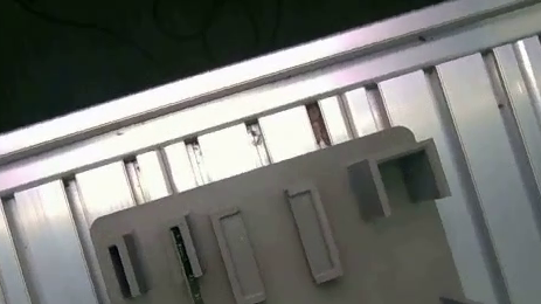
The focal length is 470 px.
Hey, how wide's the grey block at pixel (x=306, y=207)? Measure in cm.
1.8

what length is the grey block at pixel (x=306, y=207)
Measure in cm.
5.8

